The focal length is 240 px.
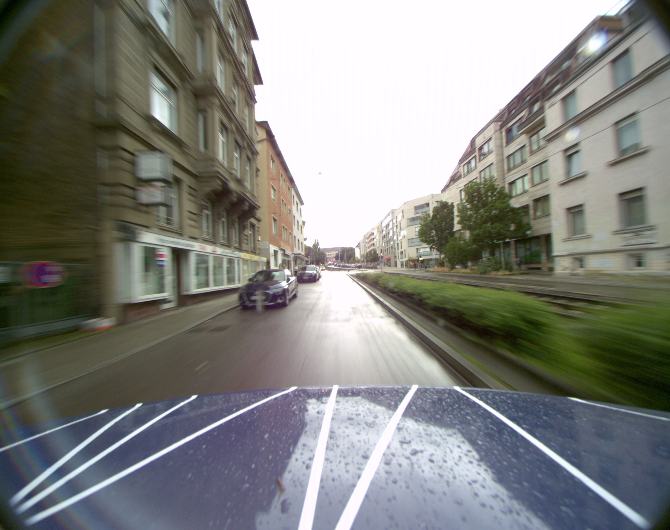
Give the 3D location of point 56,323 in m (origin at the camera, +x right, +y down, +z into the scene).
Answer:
(-6.85, 1.37, 5.76)

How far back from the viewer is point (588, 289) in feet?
43.6

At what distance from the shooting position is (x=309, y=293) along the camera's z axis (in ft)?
46.0

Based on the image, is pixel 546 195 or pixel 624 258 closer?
pixel 624 258

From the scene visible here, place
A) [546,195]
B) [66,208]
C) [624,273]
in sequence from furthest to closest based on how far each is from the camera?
[546,195]
[624,273]
[66,208]

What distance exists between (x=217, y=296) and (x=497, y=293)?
14.5m

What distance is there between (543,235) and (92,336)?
30.8 meters

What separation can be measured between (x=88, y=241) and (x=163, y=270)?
1.84 meters

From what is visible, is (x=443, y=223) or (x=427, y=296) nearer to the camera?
(x=427, y=296)

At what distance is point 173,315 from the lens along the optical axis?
26.2ft

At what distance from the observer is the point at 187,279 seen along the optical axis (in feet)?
28.6

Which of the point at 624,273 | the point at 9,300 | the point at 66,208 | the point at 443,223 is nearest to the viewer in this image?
the point at 9,300

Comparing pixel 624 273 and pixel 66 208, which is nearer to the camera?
pixel 66 208

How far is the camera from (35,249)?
20.9 feet

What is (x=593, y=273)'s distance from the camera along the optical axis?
1566 centimetres

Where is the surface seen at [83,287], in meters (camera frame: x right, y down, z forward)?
(-6.73, 0.54, 6.25)

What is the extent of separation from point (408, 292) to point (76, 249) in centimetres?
931

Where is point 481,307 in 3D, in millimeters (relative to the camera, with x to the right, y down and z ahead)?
(2536, 687, 4109)

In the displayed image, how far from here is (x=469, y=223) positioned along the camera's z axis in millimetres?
25222

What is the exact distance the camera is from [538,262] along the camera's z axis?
2452 cm

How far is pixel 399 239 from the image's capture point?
243 ft

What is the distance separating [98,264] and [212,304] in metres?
4.44

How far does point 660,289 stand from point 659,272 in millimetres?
1774
